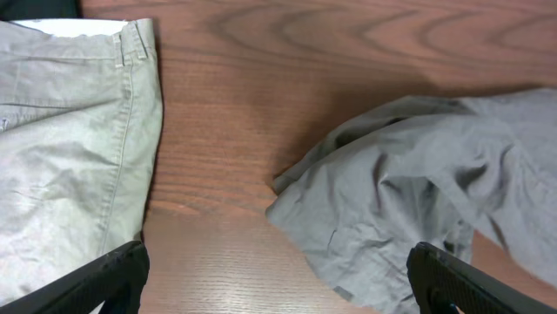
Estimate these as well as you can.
For the fingertips to be even with the khaki shorts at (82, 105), the arm must advance 258 millimeters.
The distance separating the grey cloth at (433, 169) from the fingertips is 207 millimeters.
Measured sideways from the fingers, the position of the khaki shorts is 239 millimeters left.
